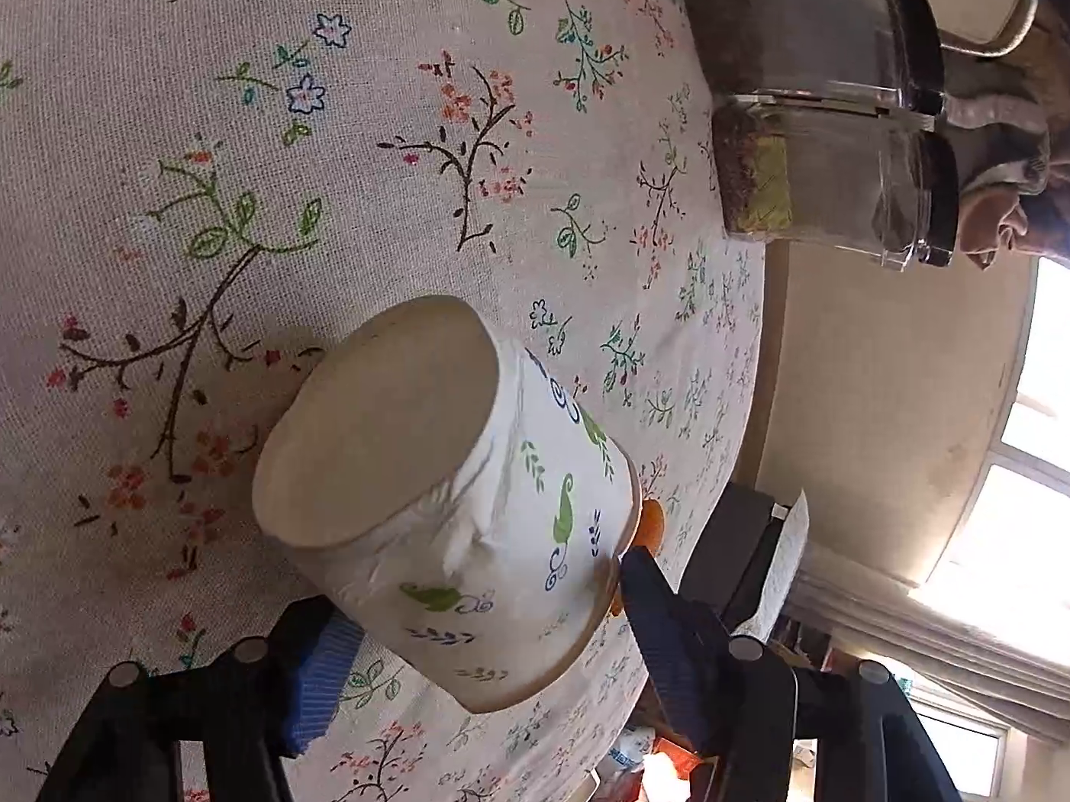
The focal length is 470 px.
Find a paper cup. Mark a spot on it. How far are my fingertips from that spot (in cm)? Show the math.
Where the fingertips would meet: pixel (498, 563), depth ≈ 13.1 cm
Paper cup: pixel (433, 481), depth ≈ 6.7 cm
Ahead = object depth - fingertip depth = 6.7 - 13.1 = -6.4 cm
Right of the fingertips ≈ -0.9 cm
Down from the fingertips ≈ -2.9 cm
Total distance = √(ahead² + right² + down²) = √((-6.4)² + (-0.9)² + (-2.9)²) = 7.1 cm
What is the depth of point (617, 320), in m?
0.19
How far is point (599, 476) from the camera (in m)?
0.10
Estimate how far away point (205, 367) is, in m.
0.08
